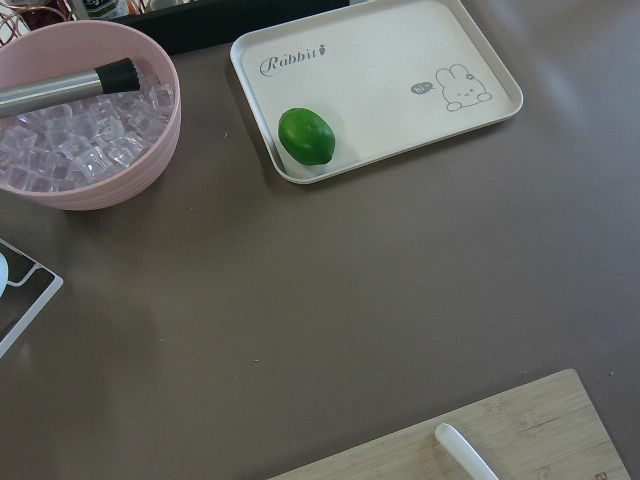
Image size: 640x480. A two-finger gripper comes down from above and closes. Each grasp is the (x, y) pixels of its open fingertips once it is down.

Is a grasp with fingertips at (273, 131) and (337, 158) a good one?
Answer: Yes

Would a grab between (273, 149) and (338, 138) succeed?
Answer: Yes

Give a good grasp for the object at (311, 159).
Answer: [[270, 129], [342, 155]]

